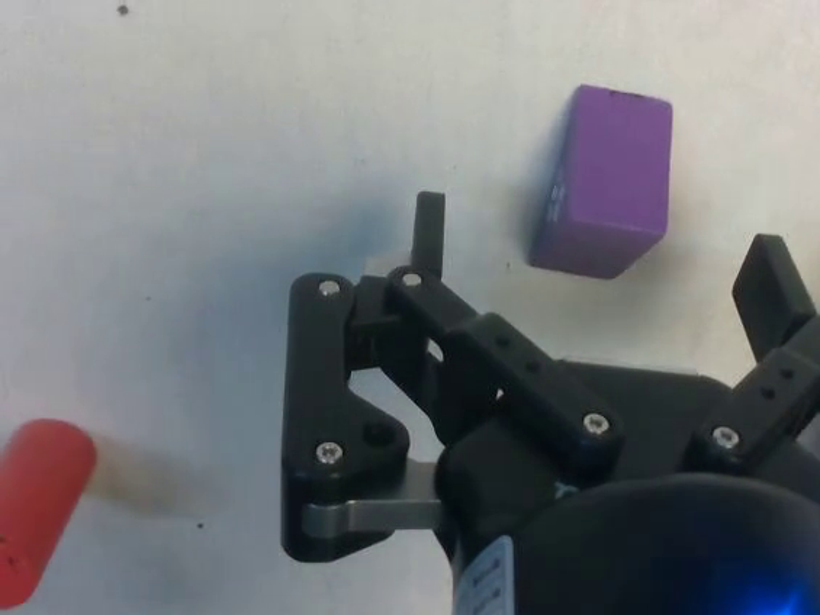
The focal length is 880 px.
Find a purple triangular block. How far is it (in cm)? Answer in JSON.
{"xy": [601, 183], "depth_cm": 24.6}
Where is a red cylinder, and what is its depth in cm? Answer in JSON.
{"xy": [37, 501], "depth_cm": 27.4}
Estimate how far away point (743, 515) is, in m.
0.115
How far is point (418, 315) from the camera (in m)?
0.171
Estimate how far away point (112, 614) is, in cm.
35.8
